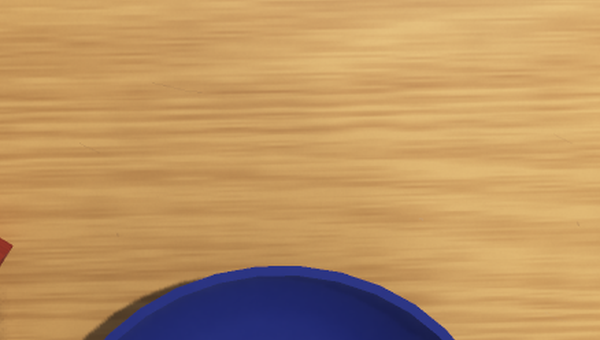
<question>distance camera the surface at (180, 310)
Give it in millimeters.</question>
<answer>~267 mm</answer>
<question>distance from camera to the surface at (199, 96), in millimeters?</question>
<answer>~276 mm</answer>
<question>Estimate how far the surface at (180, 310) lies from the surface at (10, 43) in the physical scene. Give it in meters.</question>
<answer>~0.099 m</answer>
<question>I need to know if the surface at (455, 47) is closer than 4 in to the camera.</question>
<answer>No</answer>
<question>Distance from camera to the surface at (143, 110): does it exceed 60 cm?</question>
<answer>No</answer>
